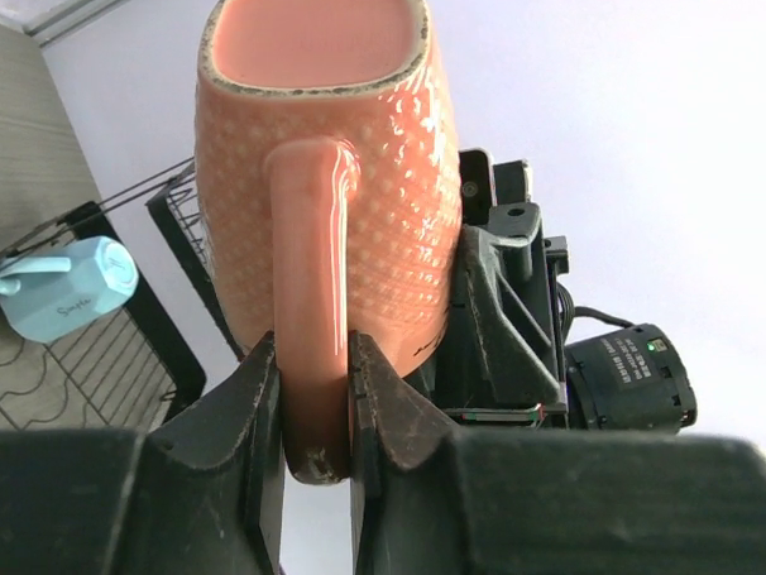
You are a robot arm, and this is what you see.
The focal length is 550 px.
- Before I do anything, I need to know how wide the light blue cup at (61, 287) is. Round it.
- Approximately 3 in.
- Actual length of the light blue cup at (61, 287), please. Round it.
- I'd put the light blue cup at (61, 287) at 5 in.
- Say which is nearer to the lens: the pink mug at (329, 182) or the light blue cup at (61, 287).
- The pink mug is in front.
